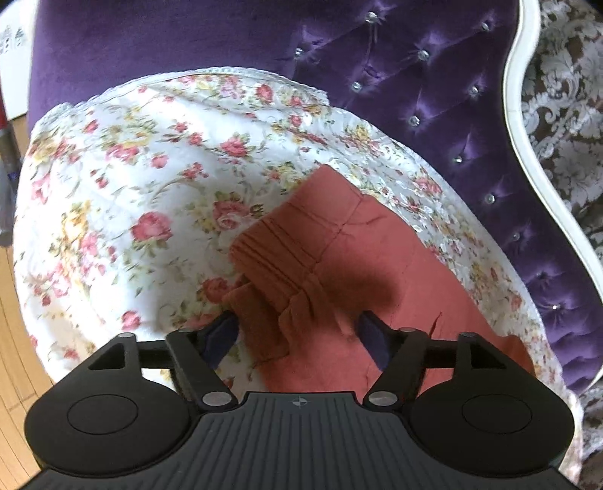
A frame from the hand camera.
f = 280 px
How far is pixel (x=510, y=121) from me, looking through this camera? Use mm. Estimated at 358 mm.
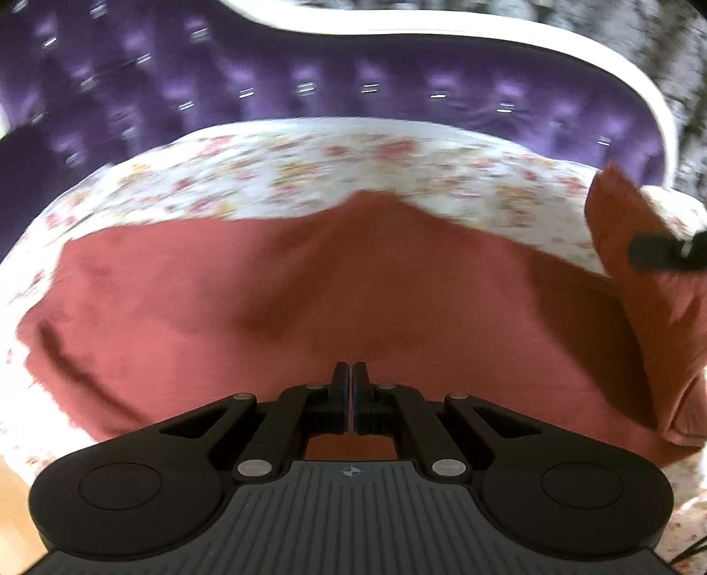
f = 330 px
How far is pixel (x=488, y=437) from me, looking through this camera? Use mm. Estimated at 68 mm.
